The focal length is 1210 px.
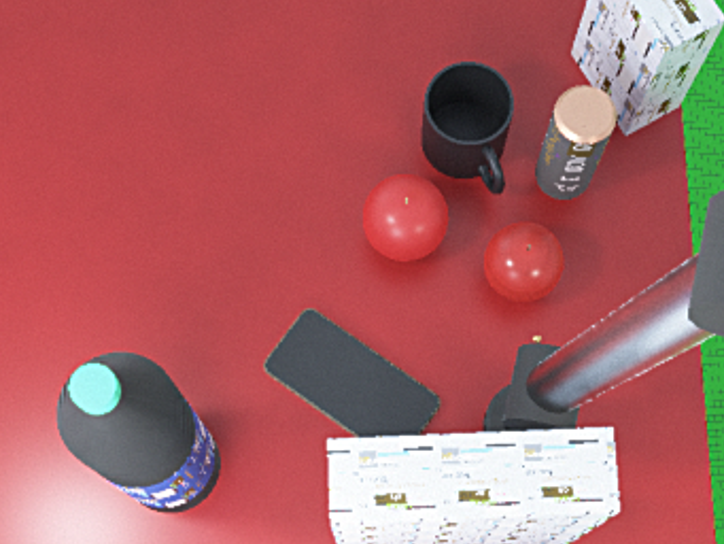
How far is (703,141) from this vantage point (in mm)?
2189

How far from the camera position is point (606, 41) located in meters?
1.117

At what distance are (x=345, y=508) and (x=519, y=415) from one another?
206mm

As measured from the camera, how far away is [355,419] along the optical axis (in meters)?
1.084

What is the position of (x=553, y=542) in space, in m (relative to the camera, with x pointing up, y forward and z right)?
(-0.215, 0.948, 0.153)

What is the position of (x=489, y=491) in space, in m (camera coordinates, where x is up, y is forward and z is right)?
(-0.141, 0.767, 0.082)

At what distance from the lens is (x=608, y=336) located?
2.476 feet

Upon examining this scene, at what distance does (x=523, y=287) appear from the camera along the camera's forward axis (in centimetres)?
107.6

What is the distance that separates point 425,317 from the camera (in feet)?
3.681

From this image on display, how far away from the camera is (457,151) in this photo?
1.109m

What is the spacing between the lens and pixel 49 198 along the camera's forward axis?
3.816 ft

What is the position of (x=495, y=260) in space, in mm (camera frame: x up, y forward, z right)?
(10, 1081, 119)

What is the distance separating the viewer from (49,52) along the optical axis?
1211mm
